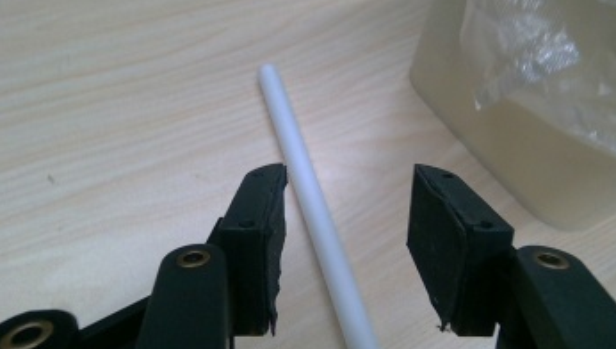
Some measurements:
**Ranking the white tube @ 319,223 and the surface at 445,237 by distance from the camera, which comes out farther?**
The white tube @ 319,223 lies farther out.

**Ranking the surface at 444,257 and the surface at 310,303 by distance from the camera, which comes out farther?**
The surface at 310,303 lies farther out.

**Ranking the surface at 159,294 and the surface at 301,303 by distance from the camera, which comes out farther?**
The surface at 301,303 lies farther out.

